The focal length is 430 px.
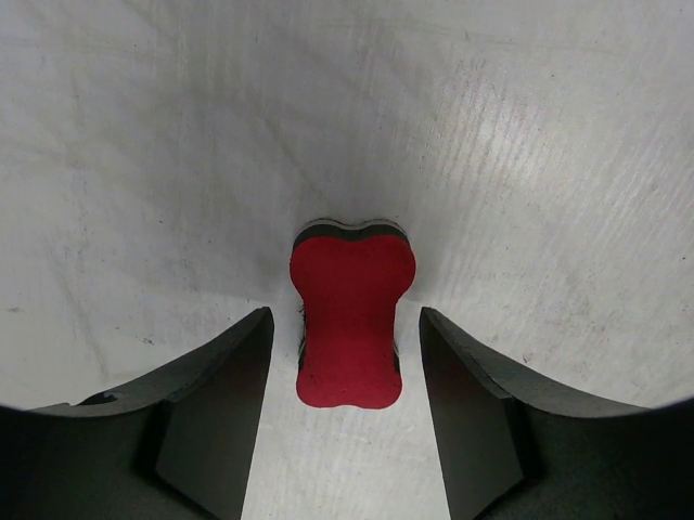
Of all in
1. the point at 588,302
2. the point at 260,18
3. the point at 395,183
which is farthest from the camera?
the point at 588,302

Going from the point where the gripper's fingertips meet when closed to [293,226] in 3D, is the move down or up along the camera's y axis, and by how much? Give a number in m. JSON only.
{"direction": "up", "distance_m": 0.030}

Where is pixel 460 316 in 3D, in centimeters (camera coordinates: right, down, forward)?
(4.1, 1.9, 15.9)

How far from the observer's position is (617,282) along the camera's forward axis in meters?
0.152

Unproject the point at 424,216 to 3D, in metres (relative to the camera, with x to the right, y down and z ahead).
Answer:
(0.025, -0.017, 0.141)

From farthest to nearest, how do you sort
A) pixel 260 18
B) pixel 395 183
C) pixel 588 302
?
pixel 588 302 → pixel 395 183 → pixel 260 18

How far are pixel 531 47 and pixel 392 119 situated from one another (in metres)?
0.043

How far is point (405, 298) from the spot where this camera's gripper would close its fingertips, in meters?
0.023

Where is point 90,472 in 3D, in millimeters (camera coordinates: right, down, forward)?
(-32, 25, 52)

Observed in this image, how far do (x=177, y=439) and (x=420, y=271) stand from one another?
0.330 ft

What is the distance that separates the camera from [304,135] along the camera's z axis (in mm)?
129

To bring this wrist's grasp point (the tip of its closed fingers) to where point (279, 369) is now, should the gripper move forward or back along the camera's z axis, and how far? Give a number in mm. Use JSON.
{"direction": "forward", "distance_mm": 22}

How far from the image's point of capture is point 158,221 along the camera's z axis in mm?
142

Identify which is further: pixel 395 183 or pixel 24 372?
pixel 24 372

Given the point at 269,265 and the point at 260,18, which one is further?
the point at 269,265

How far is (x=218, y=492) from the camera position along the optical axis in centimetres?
9.0

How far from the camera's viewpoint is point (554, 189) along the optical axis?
13.6 centimetres

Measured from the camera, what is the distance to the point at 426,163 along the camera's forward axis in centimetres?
13.2

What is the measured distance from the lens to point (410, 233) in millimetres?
144

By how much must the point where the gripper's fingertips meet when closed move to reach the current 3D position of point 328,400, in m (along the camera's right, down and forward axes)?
(-0.006, 0.031, 0.003)

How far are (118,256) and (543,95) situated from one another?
0.147 metres

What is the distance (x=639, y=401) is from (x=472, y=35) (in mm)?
164

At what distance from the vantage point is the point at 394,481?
20.5cm

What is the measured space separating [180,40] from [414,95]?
67mm

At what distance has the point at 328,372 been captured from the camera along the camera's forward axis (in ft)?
0.482

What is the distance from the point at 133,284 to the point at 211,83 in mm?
77

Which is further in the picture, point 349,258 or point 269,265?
point 269,265
